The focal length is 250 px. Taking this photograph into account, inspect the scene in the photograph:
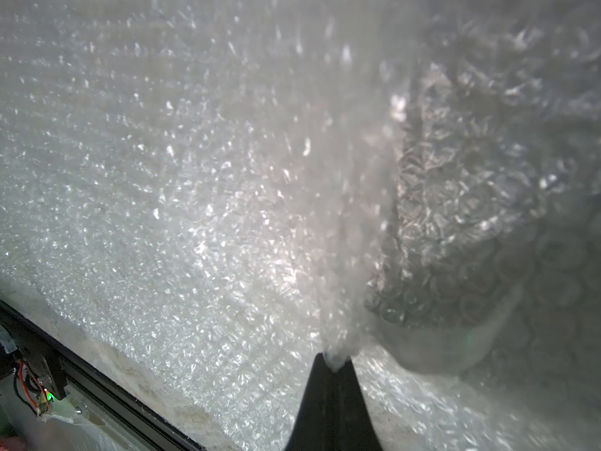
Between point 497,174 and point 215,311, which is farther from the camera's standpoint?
point 215,311

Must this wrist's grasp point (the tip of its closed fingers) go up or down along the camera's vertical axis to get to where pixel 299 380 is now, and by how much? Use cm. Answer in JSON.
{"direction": "down", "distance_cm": 1.9}

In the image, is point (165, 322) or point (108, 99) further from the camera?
point (165, 322)

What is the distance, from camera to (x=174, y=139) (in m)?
0.108

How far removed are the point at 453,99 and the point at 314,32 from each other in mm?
41

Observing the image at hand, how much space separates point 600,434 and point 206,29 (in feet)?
0.559

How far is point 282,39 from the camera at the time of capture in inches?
2.91

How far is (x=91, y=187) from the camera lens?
0.153 metres

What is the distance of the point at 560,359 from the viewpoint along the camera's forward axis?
0.218 ft

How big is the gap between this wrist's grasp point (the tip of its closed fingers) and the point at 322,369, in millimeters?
14

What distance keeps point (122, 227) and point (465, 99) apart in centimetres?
16.8

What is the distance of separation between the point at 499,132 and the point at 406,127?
0.072 feet

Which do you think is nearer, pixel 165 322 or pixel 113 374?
pixel 165 322

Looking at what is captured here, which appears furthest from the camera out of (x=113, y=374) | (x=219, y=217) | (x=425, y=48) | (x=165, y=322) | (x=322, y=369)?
(x=113, y=374)

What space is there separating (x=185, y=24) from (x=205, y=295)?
106 mm

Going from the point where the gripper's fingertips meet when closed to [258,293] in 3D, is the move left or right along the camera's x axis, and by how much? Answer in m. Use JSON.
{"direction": "left", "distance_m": 0.029}

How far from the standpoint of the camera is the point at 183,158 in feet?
0.357

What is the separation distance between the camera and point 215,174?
0.335ft

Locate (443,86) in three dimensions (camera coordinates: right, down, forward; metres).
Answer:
(0.036, -0.032, 0.059)

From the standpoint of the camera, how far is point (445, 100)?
0.060m

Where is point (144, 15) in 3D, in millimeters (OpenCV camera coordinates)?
(-56, -70, 97)

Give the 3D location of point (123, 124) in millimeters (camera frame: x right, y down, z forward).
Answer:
(-79, -42, 122)

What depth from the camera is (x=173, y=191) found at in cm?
11.9

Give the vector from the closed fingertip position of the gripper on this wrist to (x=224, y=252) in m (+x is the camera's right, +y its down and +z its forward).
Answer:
(-0.044, -0.039, 0.021)

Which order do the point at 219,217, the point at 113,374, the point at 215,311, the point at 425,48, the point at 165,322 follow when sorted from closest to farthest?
the point at 425,48 < the point at 219,217 < the point at 215,311 < the point at 165,322 < the point at 113,374

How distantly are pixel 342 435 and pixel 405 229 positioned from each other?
5.4cm

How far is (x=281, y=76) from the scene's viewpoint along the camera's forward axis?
7.7cm
